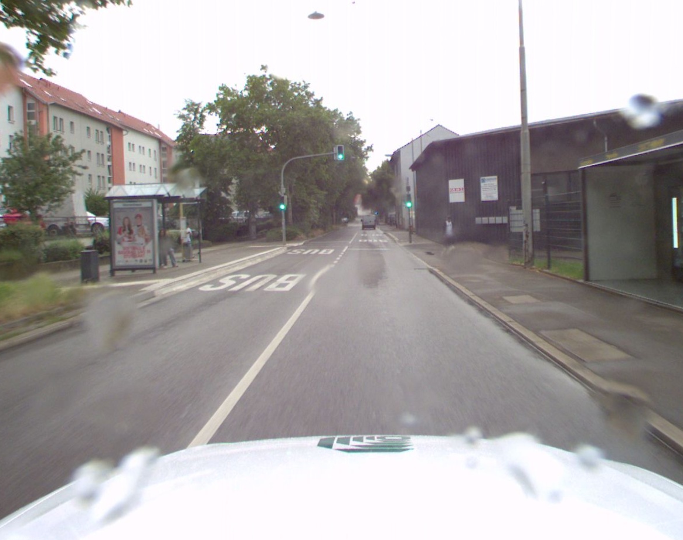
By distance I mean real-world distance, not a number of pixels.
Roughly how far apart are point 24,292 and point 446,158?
78.5ft

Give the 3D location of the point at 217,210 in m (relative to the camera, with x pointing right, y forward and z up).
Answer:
(-10.94, 50.17, 5.27)

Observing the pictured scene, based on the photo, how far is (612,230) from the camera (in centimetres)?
1160

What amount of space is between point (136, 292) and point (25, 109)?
51.7m

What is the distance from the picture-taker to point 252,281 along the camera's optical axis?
15032 mm

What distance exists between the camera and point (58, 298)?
385 inches

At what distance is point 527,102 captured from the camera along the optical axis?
598 inches

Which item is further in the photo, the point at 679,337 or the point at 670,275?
the point at 670,275

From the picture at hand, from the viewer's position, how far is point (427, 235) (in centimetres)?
4166

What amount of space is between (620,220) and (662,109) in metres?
14.1

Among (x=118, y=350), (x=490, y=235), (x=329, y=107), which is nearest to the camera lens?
(x=118, y=350)

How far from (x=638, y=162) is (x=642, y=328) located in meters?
5.57

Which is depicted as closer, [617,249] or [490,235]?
[617,249]

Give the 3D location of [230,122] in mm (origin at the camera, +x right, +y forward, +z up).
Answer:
(-8644, 43735, 11398)

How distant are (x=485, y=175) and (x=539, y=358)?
23.9 meters

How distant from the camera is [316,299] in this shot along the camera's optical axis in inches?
450

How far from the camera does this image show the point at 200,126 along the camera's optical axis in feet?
163

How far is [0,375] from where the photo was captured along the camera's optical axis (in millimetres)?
6179

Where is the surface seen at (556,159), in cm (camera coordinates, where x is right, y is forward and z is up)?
(1009, 2605, 513)

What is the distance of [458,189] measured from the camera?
30.3m

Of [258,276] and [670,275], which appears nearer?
[670,275]

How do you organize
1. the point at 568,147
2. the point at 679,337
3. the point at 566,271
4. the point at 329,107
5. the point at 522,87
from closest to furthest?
1. the point at 679,337
2. the point at 566,271
3. the point at 522,87
4. the point at 568,147
5. the point at 329,107

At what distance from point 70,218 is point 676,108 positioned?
85.9ft
